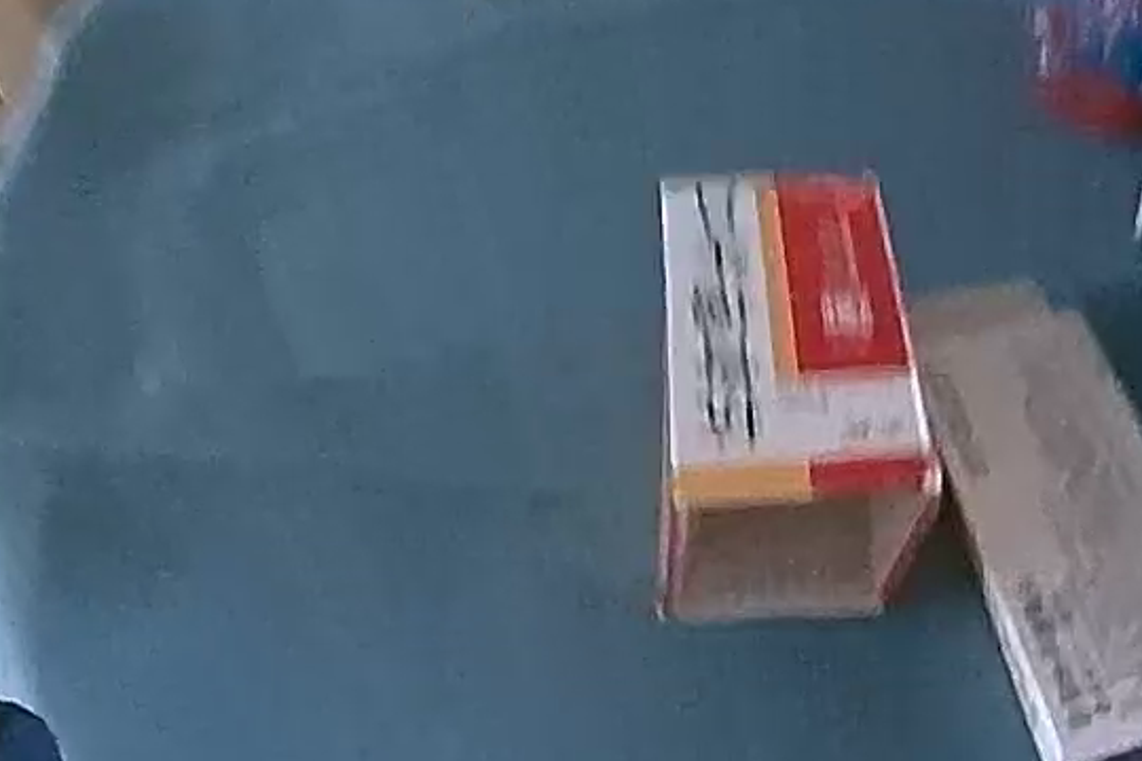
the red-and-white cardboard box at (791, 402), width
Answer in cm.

To fit around the red-and-white cardboard box at (791, 402), the fingers should spread 4.8 centimetres.

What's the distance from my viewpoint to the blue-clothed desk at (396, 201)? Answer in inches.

Seen from the camera, the blue-clothed desk at (396, 201) lies at a depth of 13.9 inches.

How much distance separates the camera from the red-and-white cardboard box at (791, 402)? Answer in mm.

Seen from the camera, the red-and-white cardboard box at (791, 402) lies at a depth of 236 millimetres.

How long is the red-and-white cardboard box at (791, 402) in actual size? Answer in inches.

Lengthwise, the red-and-white cardboard box at (791, 402) comes in at around 3.6 inches.

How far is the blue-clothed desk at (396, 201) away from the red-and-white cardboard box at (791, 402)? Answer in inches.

The vector from the blue-clothed desk at (396, 201) to the red-and-white cardboard box at (791, 402) has a length of 6.1 inches.

